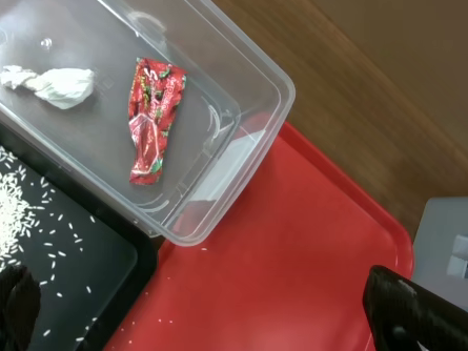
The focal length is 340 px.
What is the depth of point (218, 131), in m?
0.39
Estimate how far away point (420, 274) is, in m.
0.44
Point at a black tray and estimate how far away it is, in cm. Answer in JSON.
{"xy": [113, 267], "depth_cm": 31.8}
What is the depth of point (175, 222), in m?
0.34
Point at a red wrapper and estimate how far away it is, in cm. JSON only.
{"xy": [160, 79], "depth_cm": 36.3}
